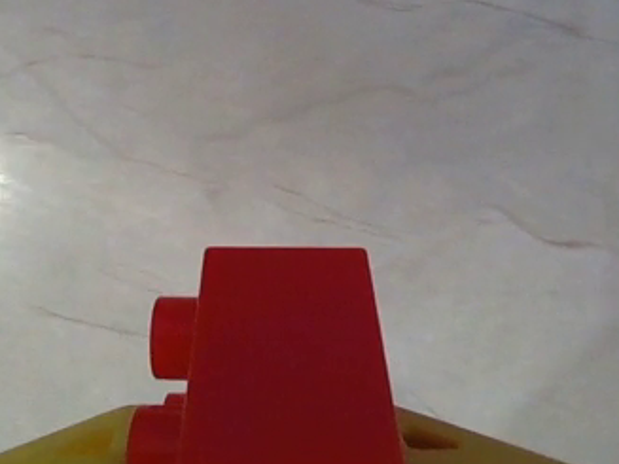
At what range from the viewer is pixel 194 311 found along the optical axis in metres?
0.083

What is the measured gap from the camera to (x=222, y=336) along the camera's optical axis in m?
0.077

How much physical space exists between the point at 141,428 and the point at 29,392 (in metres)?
0.140

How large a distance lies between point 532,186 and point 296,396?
0.416 ft

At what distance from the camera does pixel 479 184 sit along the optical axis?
0.596 feet

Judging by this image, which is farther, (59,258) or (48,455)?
(59,258)

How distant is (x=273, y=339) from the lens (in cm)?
7.7

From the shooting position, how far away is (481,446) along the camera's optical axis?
0.264 feet

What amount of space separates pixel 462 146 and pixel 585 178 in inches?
1.24

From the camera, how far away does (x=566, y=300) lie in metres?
0.199

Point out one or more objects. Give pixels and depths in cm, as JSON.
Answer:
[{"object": "red lego", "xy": [282, 419], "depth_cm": 7.0}]

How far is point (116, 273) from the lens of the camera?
188 mm

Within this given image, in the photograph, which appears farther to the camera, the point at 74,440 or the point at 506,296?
the point at 506,296

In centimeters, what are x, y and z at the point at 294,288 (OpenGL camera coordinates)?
(-0.2, -0.6, -8.4)

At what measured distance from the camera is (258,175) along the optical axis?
0.581 ft

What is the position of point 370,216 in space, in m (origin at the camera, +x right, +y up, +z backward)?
(0.015, 0.004, -0.184)

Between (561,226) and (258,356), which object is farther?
(561,226)
